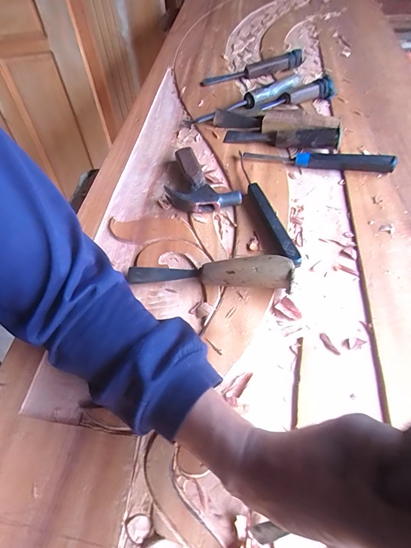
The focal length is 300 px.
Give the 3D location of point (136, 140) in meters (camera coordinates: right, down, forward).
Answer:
(-0.131, -0.250, 0.572)

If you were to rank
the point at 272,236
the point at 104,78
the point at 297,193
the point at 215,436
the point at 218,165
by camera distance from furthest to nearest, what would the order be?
1. the point at 104,78
2. the point at 218,165
3. the point at 297,193
4. the point at 272,236
5. the point at 215,436

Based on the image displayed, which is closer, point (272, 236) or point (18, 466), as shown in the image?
point (18, 466)

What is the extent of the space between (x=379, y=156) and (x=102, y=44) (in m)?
1.262

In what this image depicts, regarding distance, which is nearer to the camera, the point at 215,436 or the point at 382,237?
the point at 215,436

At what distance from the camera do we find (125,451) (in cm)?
28.4

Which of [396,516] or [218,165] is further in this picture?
[218,165]

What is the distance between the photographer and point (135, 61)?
124.9cm

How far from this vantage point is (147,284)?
0.388m

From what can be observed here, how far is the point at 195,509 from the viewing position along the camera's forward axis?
258 mm

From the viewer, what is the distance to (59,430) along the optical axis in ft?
0.976

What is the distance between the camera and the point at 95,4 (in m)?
1.121

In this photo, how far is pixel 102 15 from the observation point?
114.6 centimetres

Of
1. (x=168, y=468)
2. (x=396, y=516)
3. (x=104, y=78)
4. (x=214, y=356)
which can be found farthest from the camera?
(x=104, y=78)

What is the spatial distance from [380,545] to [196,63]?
2.846 ft

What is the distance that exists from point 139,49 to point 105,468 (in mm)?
1442

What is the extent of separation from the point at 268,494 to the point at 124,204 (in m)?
0.412

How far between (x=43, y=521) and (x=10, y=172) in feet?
0.940

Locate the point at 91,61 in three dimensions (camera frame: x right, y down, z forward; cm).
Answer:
(-44.0, -81.6, 116.9)

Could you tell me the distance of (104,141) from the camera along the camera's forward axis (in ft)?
4.508

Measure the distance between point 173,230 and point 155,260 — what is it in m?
0.054

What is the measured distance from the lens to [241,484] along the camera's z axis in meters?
0.203

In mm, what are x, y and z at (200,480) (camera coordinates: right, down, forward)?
(-4, 183, 270)
